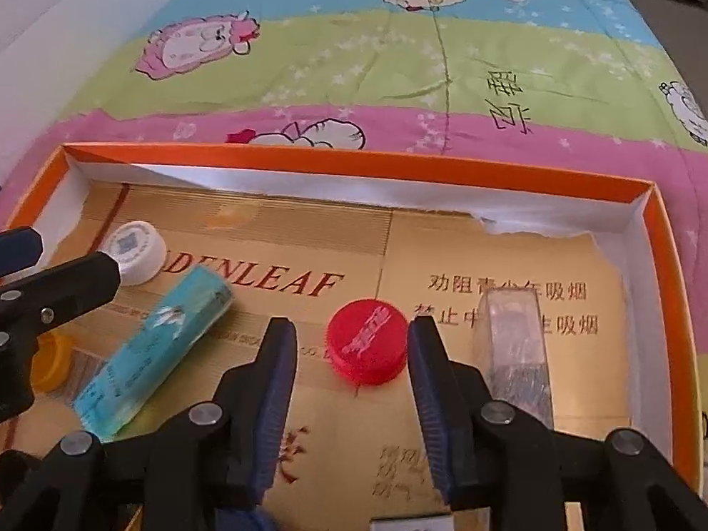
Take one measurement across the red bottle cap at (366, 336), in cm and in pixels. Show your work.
Actual span ≈ 3.0 cm
Opposite edges: (366, 299), (366, 385)
Span in pixels = 385 − 299 = 86 px
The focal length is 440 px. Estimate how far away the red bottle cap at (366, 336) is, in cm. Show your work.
Distance = focal length × actual span / span in pixels = 440 × 3.0 / 86 = 15.3 cm
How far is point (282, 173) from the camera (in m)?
0.19
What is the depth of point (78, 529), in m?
0.04
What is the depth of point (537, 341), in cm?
13.0
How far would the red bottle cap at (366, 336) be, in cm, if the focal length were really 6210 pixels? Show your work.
Distance = focal length × actual span / span in pixels = 6210 × 3.0 / 86 = 216.6 cm
